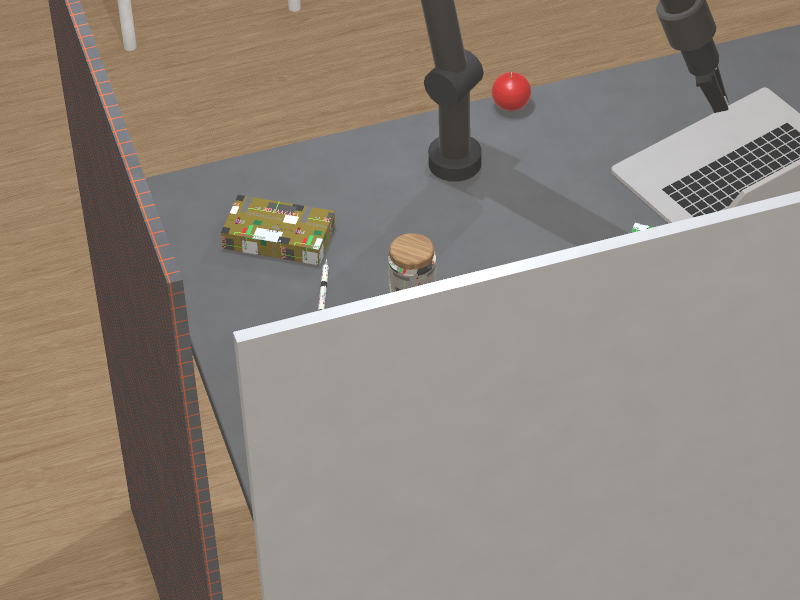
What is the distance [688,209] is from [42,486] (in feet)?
4.640

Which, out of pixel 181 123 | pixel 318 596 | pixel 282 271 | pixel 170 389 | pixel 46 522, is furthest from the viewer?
pixel 181 123

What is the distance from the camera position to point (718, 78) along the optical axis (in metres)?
3.602

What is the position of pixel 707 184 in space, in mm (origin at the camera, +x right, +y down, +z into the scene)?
(489, -184, 4007)

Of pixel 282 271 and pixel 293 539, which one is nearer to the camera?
pixel 293 539

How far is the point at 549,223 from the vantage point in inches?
156.44

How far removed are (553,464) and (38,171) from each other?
200.7 centimetres

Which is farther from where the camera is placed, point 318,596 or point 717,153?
point 717,153

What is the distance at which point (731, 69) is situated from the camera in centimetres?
421.9

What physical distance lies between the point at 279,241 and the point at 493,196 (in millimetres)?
361

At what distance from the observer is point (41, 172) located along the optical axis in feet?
17.325

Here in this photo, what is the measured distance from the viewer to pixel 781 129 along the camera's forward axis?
409.4 centimetres

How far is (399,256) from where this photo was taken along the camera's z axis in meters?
3.759

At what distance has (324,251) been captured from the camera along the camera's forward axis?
12.913 ft

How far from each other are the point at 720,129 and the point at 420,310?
0.989m

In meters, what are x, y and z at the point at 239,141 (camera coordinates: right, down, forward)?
(-0.340, -0.335, 5.331)

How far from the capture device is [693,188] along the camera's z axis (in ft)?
13.128
